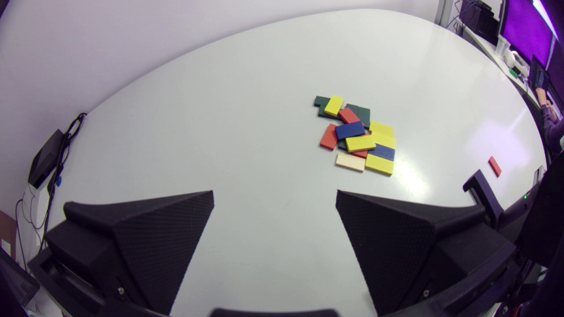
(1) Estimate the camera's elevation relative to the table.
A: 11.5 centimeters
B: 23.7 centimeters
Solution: B
